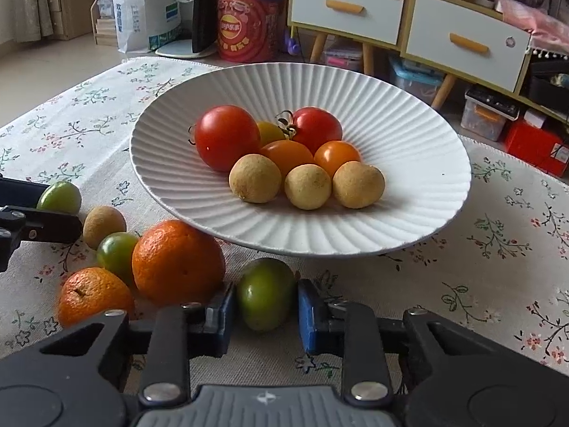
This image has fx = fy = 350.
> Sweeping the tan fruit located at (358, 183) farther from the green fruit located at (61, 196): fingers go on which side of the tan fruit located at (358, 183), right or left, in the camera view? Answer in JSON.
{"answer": "left"}
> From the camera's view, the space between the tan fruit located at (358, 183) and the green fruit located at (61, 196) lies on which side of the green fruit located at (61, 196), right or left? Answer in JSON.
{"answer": "right"}
